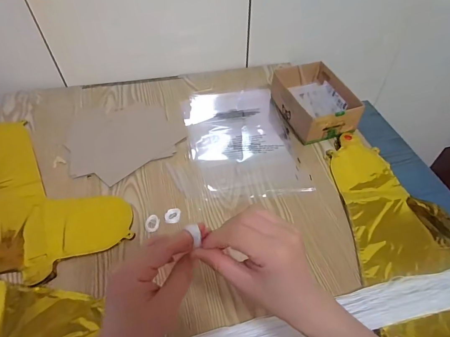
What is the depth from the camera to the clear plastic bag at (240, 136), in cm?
63.2
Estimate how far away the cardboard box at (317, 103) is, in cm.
65.9
